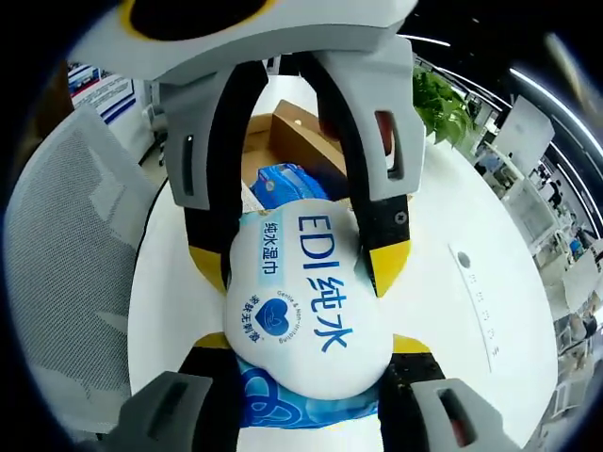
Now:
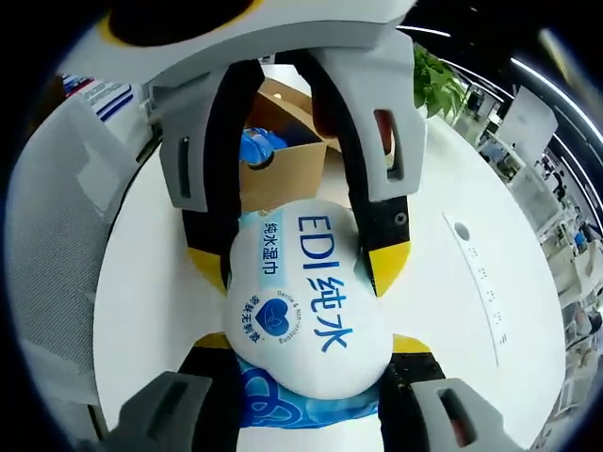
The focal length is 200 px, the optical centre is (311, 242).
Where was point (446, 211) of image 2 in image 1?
[450, 241]
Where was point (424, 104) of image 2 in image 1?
[433, 131]
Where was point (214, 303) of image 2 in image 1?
hidden
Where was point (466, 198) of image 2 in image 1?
[467, 224]
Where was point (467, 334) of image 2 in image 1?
[465, 348]
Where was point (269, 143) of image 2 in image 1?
[305, 185]
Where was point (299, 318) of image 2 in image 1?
moved
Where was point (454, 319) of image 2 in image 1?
[455, 337]
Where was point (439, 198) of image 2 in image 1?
[444, 228]
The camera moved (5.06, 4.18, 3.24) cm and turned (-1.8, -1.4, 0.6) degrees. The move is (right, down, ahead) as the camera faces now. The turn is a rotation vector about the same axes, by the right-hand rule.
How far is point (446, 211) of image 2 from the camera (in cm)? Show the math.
Match in image 1: (450, 241)
Lens distortion: too large to triangulate
Estimated depth ≈ 31.1 cm
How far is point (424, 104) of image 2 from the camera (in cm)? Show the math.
Match in image 1: (433, 131)
Lens distortion: too large to triangulate
Estimated depth ≈ 40.5 cm
